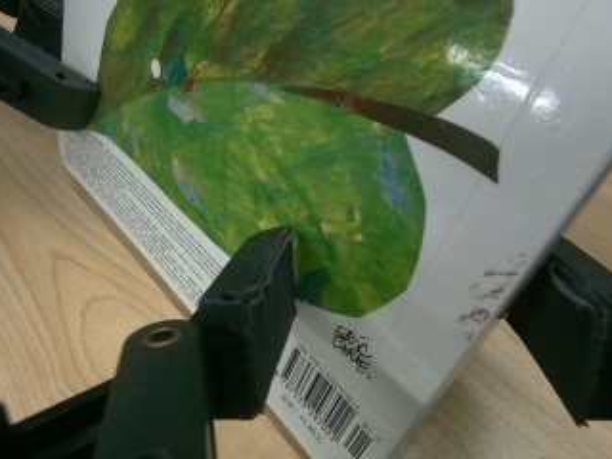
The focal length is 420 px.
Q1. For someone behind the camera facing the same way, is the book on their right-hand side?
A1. yes

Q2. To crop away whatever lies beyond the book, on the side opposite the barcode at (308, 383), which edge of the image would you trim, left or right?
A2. right

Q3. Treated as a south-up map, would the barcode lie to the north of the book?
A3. yes

